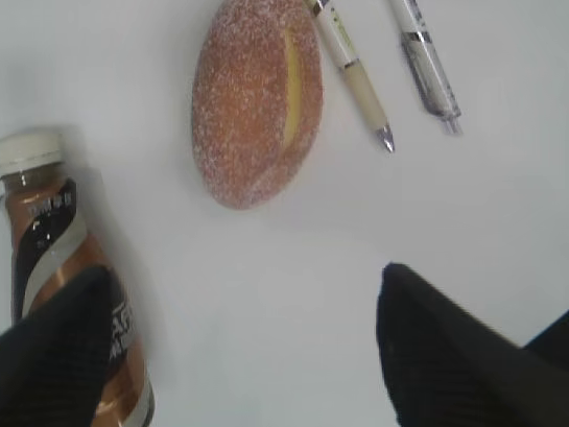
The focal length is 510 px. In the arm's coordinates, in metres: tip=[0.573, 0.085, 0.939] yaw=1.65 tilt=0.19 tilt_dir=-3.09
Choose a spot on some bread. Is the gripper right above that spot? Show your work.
Bread: pixel (256, 90)
Going straight down, the gripper lands at: (240, 187)
Error right in the picture: about 0.007 m
Error up in the picture: about 0.047 m
Picture right, in the arm's axes = (cos(yaw), sin(yaw)) = (cos(1.65), sin(1.65)) = (-0.079, 0.997)
Picture up, in the arm's axes = (-sin(yaw), cos(yaw)) = (-0.997, -0.079)
Move = error right * picture right + error up * picture up = 0.007 * (-0.079, 0.997) + 0.047 * (-0.997, -0.079) = (-0.047, 0.003) m
Target = tip + move = (0.573, 0.085) + (-0.047, 0.003) = (0.526, 0.088) m
Length of the move = sqrt((-0.047)^2 + 0.003^2) = 0.047 m
Lined up (within 0.02 m)? 0.047 >= 0.02, so no
